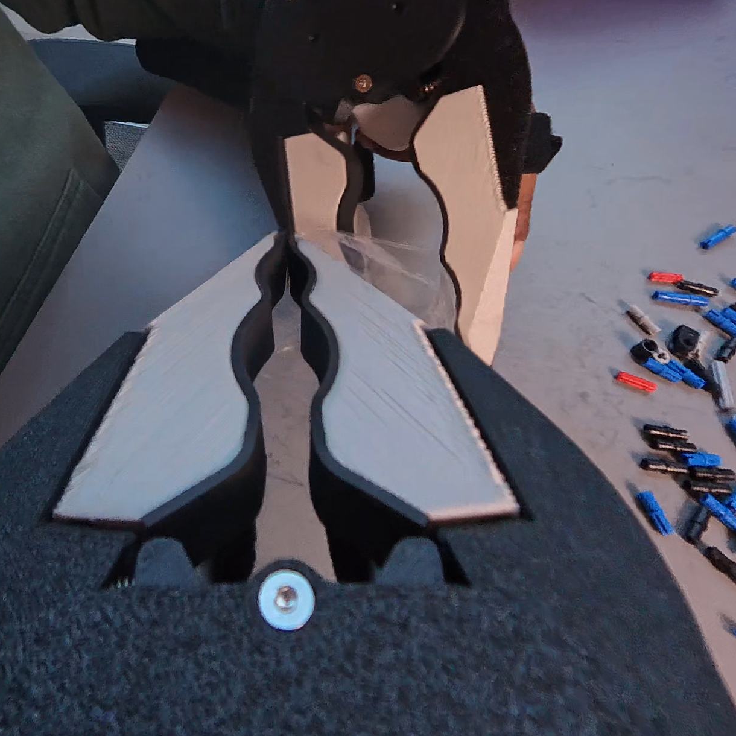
i need the depth for the surface at [350, 344]
(Unit: centimeters) Number only.
=> 9.4
What distance is the surface at [675, 5] from the camera at (centimeters)? Number only.
=> 41.1
How far do you reckon the surface at [9, 478] is from the surface at [29, 149] (centimeters)? Number only.
=> 22.9
is the surface at [29, 149] behind the surface at [590, 521] depth-wise
Answer yes or no.
=> Yes
How far into the scene is the surface at [9, 478], counting from the camera (centimeters)? Number only.
=> 6.4
Give me the depth of the surface at [398, 465]. (Unit: centimeters) Number only.
=> 7.5
How much distance lies between the surface at [675, 5] and the surface at [590, 521], point to point (centimeters)? Number only.
=> 52.3
distance camera the surface at [261, 470]
(Unit: centimeters) Number only.
=> 8.3
